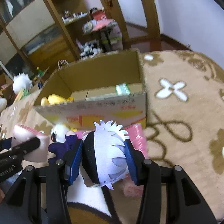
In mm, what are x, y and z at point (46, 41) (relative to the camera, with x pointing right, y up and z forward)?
(-839, 952, 973)

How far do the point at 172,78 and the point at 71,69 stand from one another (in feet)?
0.974

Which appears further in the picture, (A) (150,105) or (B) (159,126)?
(A) (150,105)

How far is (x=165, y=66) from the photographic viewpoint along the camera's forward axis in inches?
12.25

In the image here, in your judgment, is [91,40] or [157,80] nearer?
[157,80]

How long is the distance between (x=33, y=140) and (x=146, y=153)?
0.189 m

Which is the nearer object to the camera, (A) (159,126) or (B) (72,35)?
(A) (159,126)

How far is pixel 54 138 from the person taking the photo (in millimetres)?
233

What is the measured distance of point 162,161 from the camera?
0.556 feet

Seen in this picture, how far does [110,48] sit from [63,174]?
141.6 cm

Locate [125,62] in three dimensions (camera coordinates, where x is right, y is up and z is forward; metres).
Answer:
(0.035, 0.121, 0.241)

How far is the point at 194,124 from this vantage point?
0.181 meters

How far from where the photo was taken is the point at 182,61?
306mm

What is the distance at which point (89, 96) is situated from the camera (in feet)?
1.039

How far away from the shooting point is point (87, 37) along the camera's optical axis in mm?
1189

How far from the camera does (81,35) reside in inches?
44.45

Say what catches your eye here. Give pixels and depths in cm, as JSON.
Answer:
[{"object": "beige flowered rug", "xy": [190, 120], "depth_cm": 18.9}, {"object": "white-haired doll", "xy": [109, 155], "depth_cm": 10.3}]

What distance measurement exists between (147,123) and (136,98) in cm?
10.0
